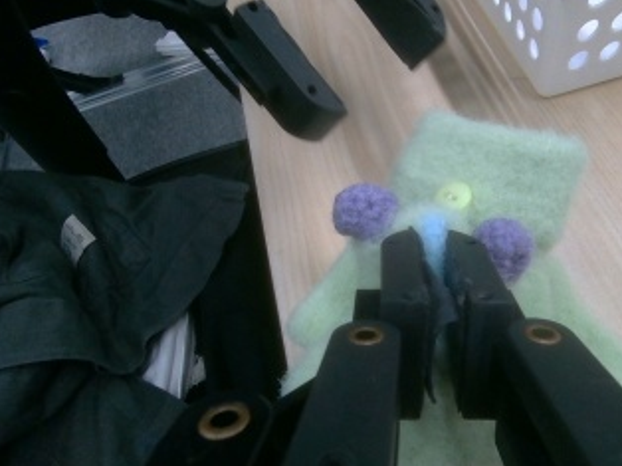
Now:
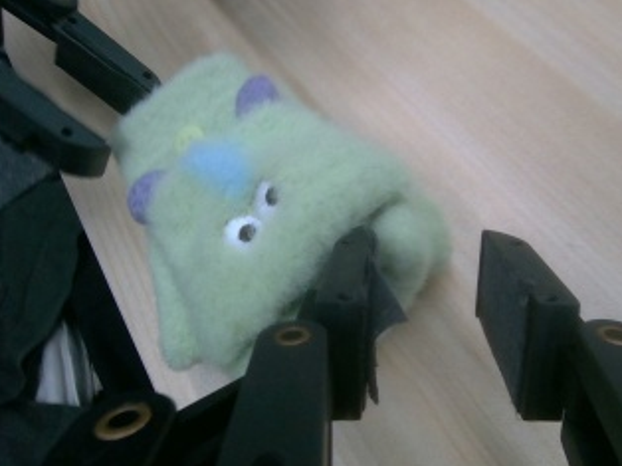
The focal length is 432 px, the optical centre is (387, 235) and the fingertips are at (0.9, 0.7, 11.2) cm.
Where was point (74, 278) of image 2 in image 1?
[211, 276]
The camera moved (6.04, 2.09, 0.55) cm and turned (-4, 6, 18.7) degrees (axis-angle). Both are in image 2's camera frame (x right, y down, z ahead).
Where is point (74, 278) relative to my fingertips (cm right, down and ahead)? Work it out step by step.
In image 1: (211, 276)
Lens distortion: small
Without the rotation = (211, 276) rotated by (4, -6, -18.7) degrees = (177, 311)
Parallax in x = 177 - 74 = 103 px
Pixels from centre = 177 - 387 = -210 px
Depth = (focal length * move right - pixels from centre * move ahead) / parallax = (432 * 6.04 - (-210) * 0.55) / 103 = (2609.28 - (-115.5)) / 103 = 2724.78 / 103 = 26.5 cm
Right of the camera ≈ -19.4 cm
Down from the camera ≈ 2.7 cm
From the fingertips = (right, down, depth) - fingertips = (-19.4, 2.7, 26.5) - (0.9, 0.7, 11.2) = (-20.3, 2.0, 15.3) cm
Between the fingers? no
